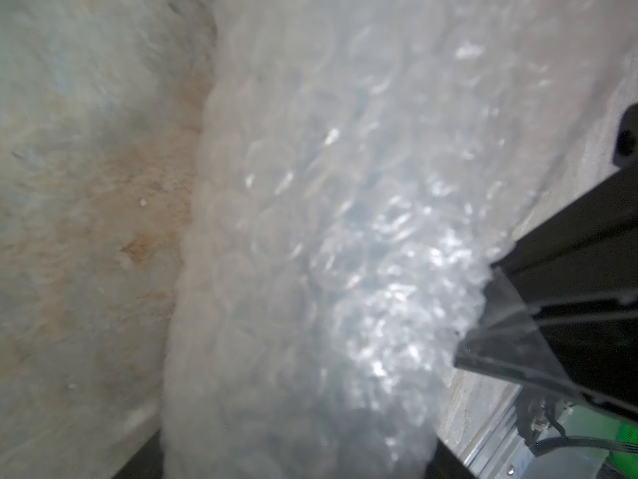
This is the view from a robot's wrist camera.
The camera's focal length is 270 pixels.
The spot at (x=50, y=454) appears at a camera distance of 7 cm.
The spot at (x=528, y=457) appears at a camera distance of 32 cm.
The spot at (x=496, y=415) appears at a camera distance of 25 cm.
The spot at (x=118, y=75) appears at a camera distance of 7 cm.
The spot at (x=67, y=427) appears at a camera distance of 7 cm.
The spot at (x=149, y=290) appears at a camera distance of 8 cm.
